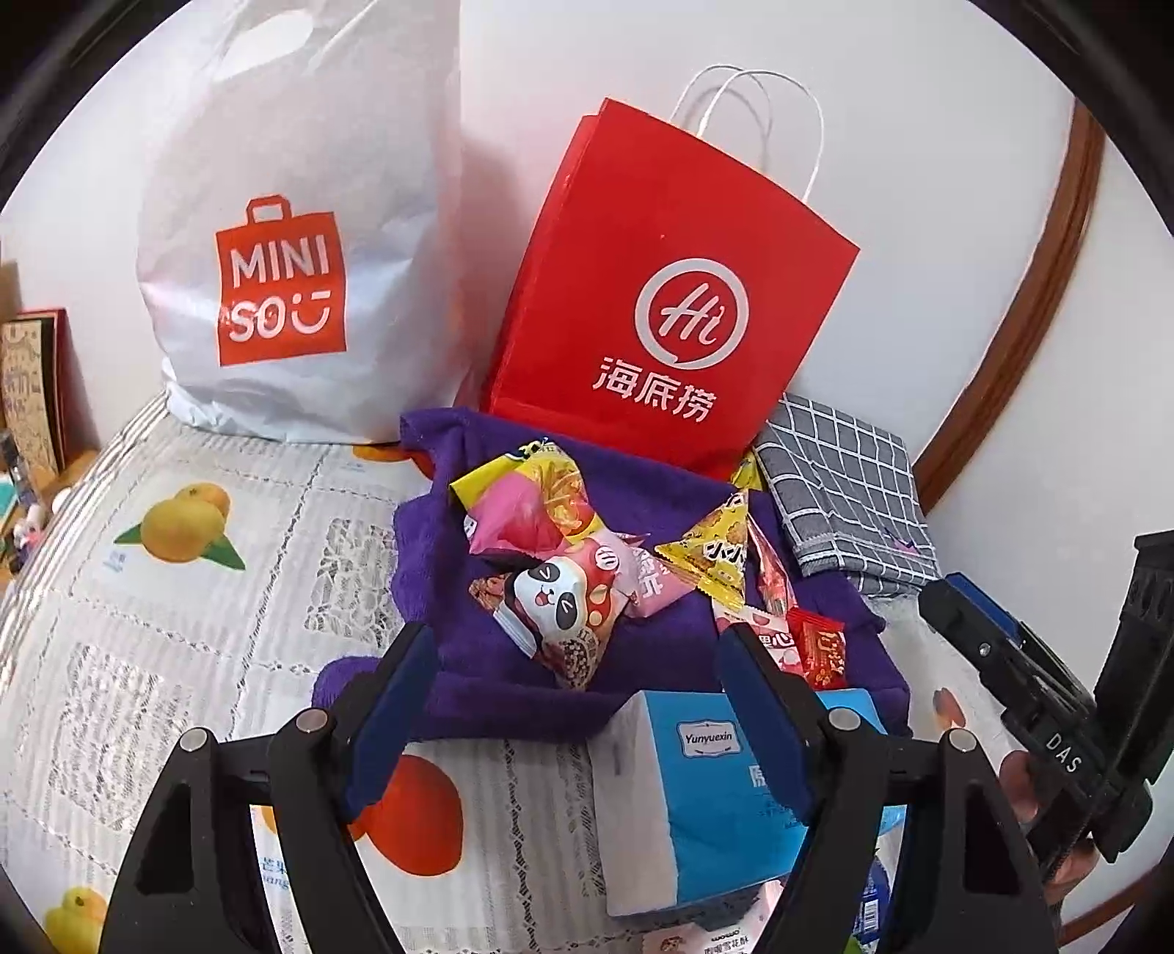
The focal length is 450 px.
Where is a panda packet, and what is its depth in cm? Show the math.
Location: (560, 607)
Edges: (517, 645), (629, 544)
Span in the image = √((629 - 517)² + (645 - 544)²) = 151 px
True span ≈ 7.1 cm
Distance from the camera = focal length · true span / span in the image = 450 · 7.1 / 151 = 21.2 cm
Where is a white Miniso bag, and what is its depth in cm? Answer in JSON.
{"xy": [299, 263], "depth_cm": 18.6}
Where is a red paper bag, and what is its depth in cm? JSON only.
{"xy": [674, 289], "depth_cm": 27.0}
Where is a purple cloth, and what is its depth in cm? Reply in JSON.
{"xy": [486, 693], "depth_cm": 16.0}
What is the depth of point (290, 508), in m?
0.223
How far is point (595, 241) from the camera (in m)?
0.243
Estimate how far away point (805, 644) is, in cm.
27.3
